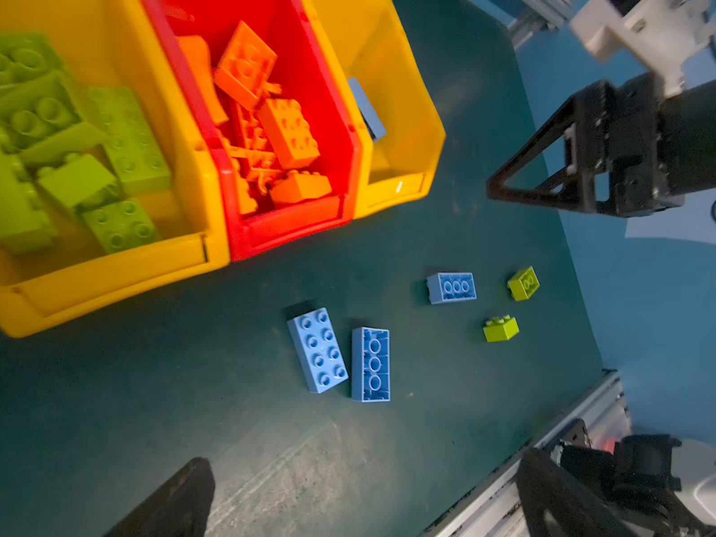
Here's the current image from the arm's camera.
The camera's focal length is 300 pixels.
If the image were rotated a full 360 degrees, which side would the yellow bin seen at (33, 291) be on, left or right?
Answer: left
Shove the blue brick seen at (310, 329) toward the lime green lego seen at (134, 153): does it go left or right in this picture?
Answer: left
Quick one, camera's view: which side of the lime green lego seen at (134, 153) is farther from the gripper, right or left?
Answer: left
